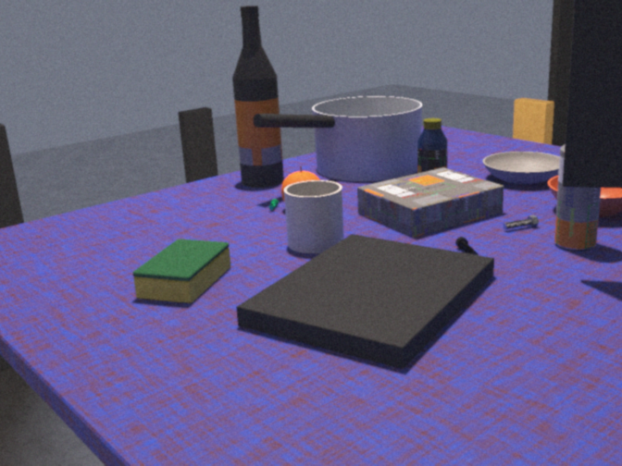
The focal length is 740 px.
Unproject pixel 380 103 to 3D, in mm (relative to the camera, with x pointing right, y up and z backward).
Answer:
(136, 253, -1439)

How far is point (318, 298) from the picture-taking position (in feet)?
2.632

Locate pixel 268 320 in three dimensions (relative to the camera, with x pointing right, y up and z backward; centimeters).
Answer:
(-4.4, -9.1, -77.5)

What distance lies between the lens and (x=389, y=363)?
27.78 inches

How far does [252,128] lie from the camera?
1261 millimetres

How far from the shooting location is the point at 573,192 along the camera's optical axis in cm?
92.1

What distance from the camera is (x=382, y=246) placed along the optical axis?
36.86 inches

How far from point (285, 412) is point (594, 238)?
0.513 meters

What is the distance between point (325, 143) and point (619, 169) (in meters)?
0.590

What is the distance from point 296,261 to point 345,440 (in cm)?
39.3

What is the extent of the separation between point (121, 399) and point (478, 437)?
1.042ft

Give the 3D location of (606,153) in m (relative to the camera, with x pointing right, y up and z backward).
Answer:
(0.335, 0.090, -0.829)

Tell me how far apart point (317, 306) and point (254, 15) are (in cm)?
62.5

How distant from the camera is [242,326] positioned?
2.625ft

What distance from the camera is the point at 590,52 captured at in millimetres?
797

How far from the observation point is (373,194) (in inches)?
42.83

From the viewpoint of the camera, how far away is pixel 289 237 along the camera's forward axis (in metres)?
1.008
